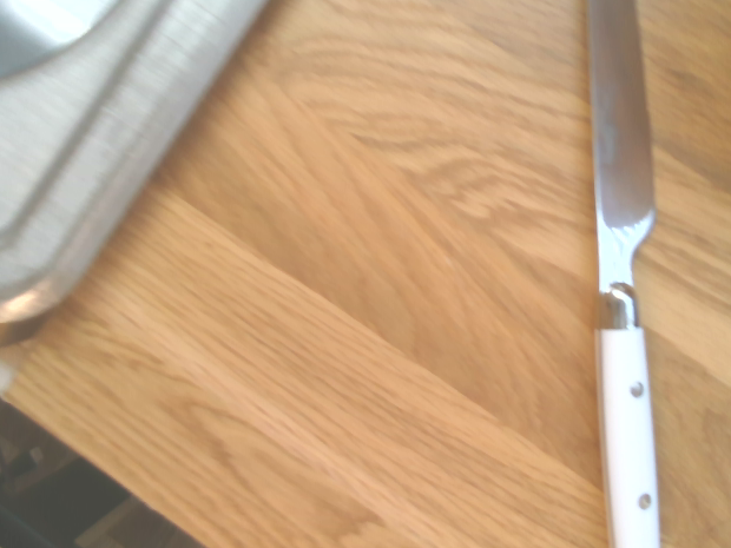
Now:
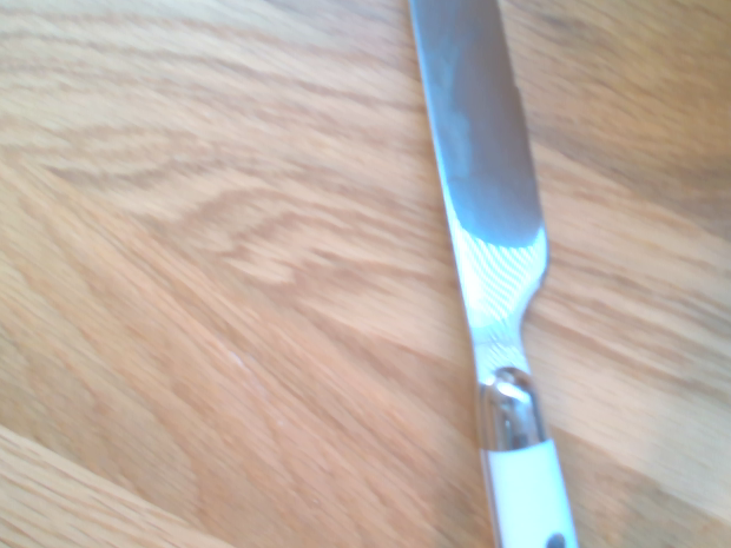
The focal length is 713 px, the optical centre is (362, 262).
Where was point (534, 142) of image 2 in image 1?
[655, 146]
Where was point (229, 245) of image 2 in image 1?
[453, 191]
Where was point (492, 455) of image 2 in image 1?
[603, 331]
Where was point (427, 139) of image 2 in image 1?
[586, 139]
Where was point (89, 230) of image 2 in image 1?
[371, 173]
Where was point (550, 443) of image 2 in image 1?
[640, 329]
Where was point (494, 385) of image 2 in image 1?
[610, 292]
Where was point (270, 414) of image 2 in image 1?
[465, 297]
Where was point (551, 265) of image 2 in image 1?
[655, 224]
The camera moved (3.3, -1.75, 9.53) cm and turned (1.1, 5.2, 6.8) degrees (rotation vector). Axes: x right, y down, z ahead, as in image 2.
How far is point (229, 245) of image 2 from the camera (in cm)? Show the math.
In image 1: (453, 191)
Lens distortion: small
Without the rotation = (453, 191) rotated by (-1.1, -5.2, -6.8) degrees = (380, 199)
Shift in x = 380 - 229 = 151 px
Pixels from centre = 380 - 362 = 18 px
Depth = (focal length · move right - pixels from centre · move ahead) / shift = (713 · 3.3 - 18 · 9.53) / 151 = (2352.9 - 171.54) / 151 = 2181.36 / 151 = 14.4 cm
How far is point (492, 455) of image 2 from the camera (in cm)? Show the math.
In image 1: (603, 331)
Lens distortion: small
Without the rotation = (603, 331) rotated by (-1.1, -5.2, -6.8) degrees = (540, 318)
Shift in y = 318 - 455 = -137 px
Pixels from centre = 318 - 262 = 56 px
Depth = (focal length · move down - pixels from centre · move ahead) / shift = (713 · (-1.75) - 56 · 9.53) / (-137) = (-1247.75 - 533.68) / (-137) = -1781.43 / (-137) = 13.0 cm
